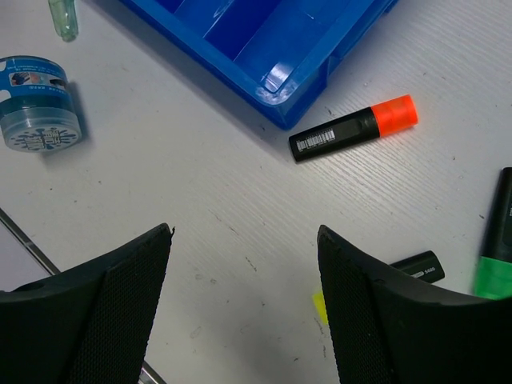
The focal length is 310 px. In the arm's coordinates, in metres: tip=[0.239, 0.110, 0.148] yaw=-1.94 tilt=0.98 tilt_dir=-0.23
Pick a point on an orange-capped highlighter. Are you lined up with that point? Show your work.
Orange-capped highlighter: at (385, 119)
Spot straight below the gripper: (279, 227)
Offset right in the image ≈ 0.089 m
Offset up in the image ≈ 0.089 m
Image right, in the arm's axes = (cos(yaw), sin(yaw)) = (cos(-1.94), sin(-1.94)) = (-0.361, -0.933)
Image up, in the arm's axes = (-sin(yaw), cos(yaw)) = (0.933, -0.361)
Move = offset right × image right + offset up × image up = 0.089 × (-0.361, -0.933) + 0.089 × (0.933, -0.361) = (0.051, -0.115) m
New position = tip + move = (0.239, 0.110) + (0.051, -0.115) = (0.290, -0.005) m
Length of the move = √(0.051² + (-0.115)²) = 0.126 m
Lined up (within 0.02 m)? 0.126 ≥ 0.02, so no
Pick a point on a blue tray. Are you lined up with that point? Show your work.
Blue tray: at (274, 50)
Spot straight below the gripper: (279, 227)
Offset right in the image ≈ -0.004 m
Offset up in the image ≈ 0.163 m
Image right, in the arm's axes = (cos(yaw), sin(yaw)) = (cos(-1.94), sin(-1.94)) = (-0.361, -0.933)
Image up, in the arm's axes = (-sin(yaw), cos(yaw)) = (0.933, -0.361)
Move = offset right × image right + offset up × image up = -0.004 × (-0.361, -0.933) + 0.163 × (0.933, -0.361) = (0.154, -0.055) m
New position = tip + move = (0.239, 0.110) + (0.154, -0.055) = (0.393, 0.055) m
Length of the move = √(0.154² + (-0.055)²) = 0.164 m
Lined up (within 0.02 m)? 0.164 ≥ 0.02, so no
